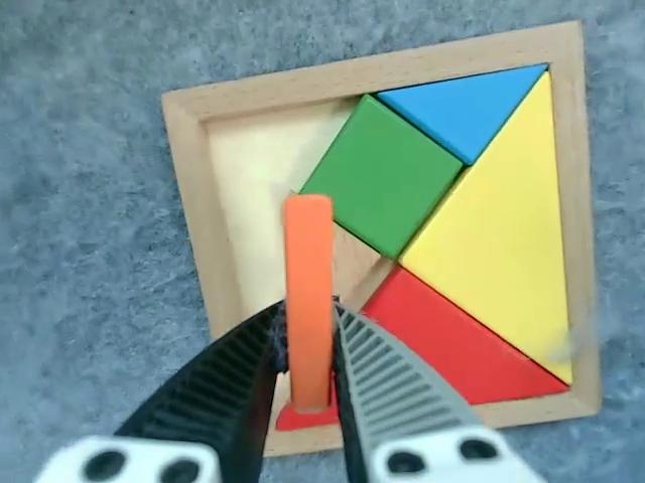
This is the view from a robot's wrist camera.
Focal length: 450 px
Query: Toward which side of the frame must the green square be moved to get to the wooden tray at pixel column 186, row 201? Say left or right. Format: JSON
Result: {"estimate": "left"}
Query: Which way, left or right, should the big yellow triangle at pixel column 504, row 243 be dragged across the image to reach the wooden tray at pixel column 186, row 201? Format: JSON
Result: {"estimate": "left"}
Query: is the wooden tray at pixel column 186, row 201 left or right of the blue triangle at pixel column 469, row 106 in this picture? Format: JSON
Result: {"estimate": "left"}
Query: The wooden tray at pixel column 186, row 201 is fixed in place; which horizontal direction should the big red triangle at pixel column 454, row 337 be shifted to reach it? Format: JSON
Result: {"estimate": "left"}
